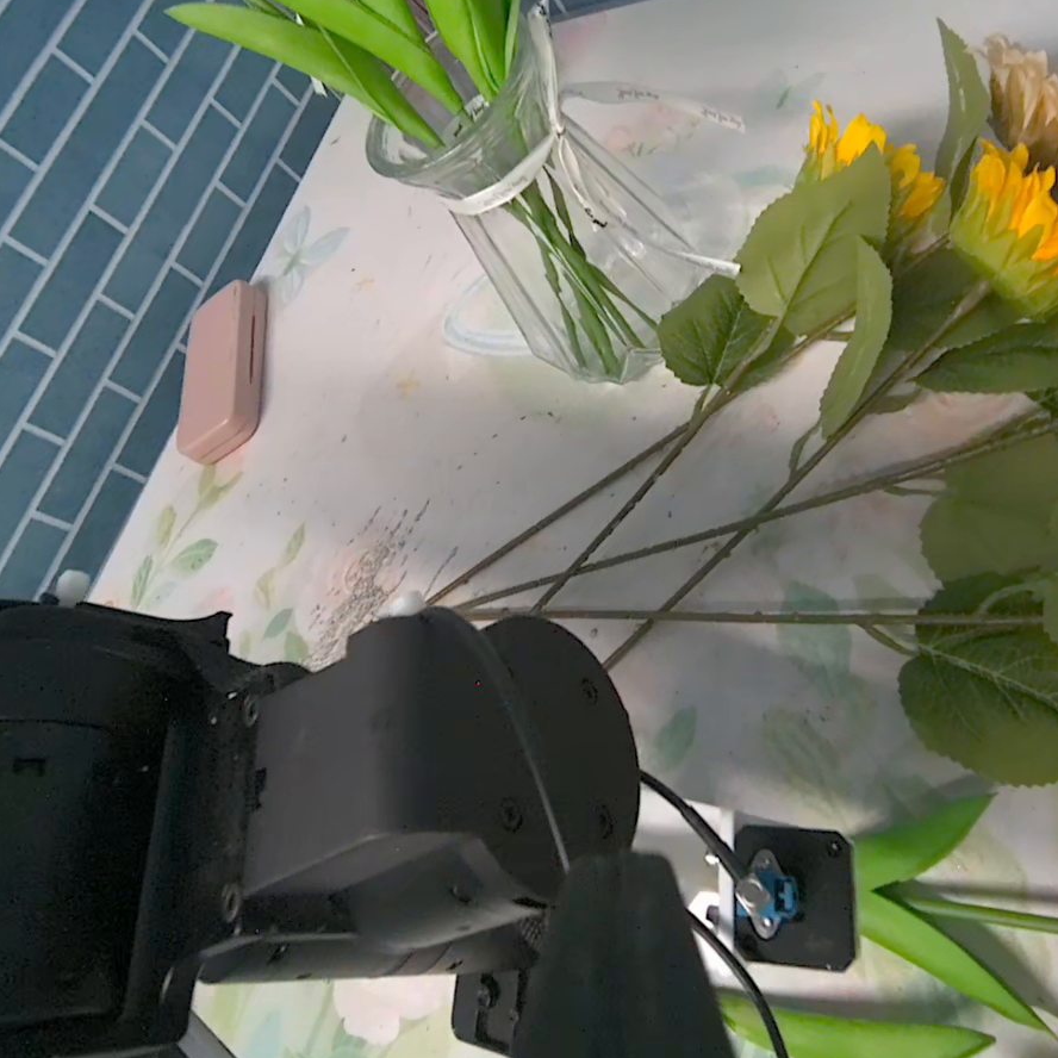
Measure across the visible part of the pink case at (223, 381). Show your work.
True size ~ 15.6 cm
Edge pixels: (212, 460), (238, 281)
Size in pixels = sqrt((238 - 212)**2 + (460 - 281)**2) = 181 px
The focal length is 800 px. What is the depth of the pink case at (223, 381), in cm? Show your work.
Depth = focal length * true size / size in pixels = 800 * 15.6 / 181 = 69.0 cm
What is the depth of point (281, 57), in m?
0.362
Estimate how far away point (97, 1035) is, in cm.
13.8
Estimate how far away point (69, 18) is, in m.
0.682
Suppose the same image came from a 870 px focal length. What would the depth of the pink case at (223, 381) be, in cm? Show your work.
Depth = focal length * true size / size in pixels = 870 * 15.6 / 181 = 75.0 cm
